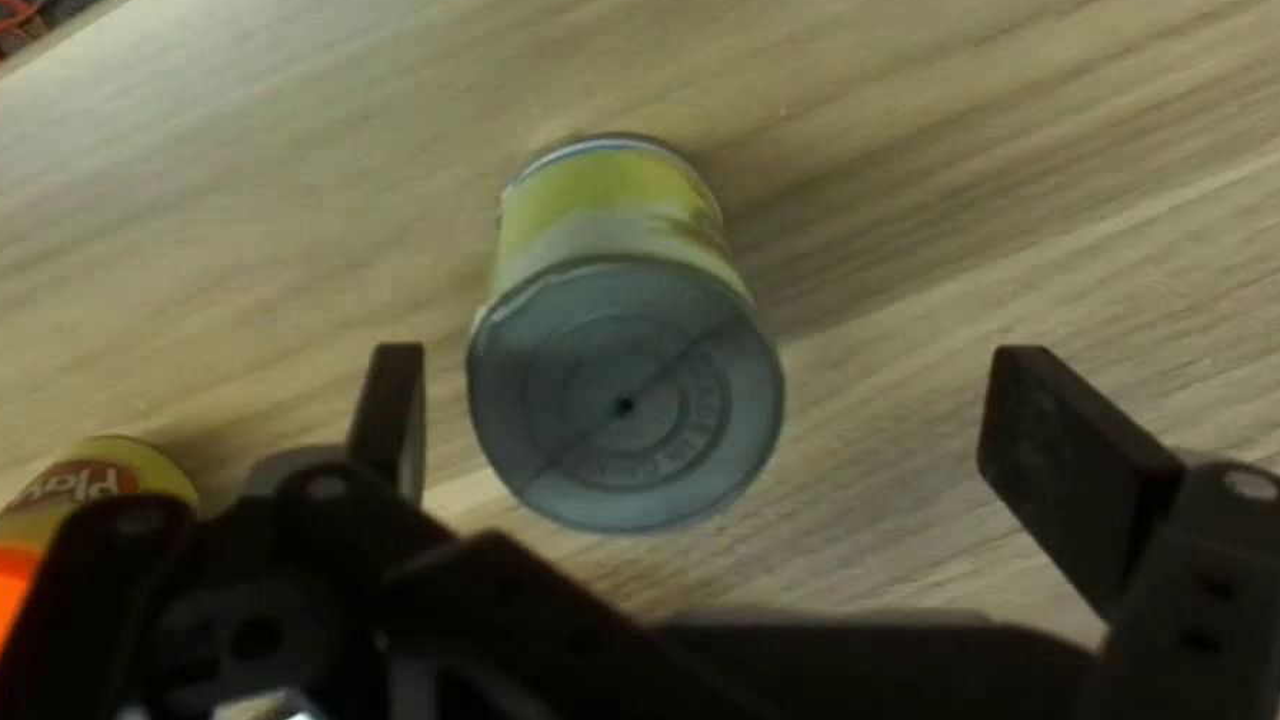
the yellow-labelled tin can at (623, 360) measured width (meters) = 0.042
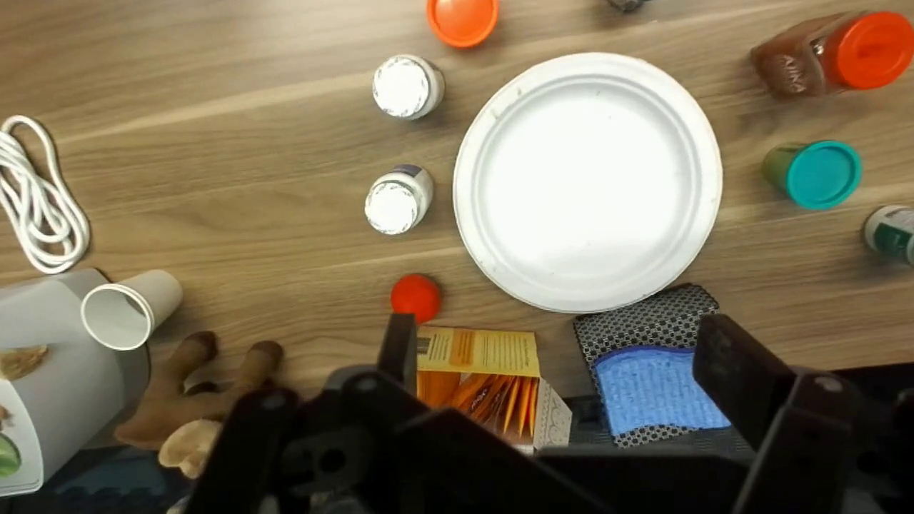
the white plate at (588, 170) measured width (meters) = 0.217
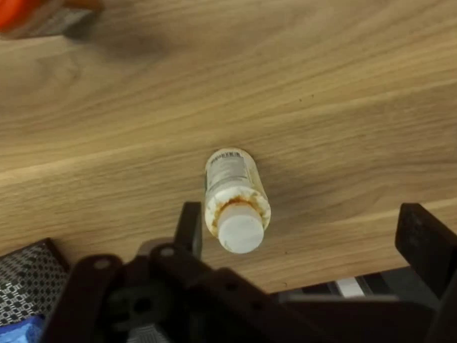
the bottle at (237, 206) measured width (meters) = 0.039
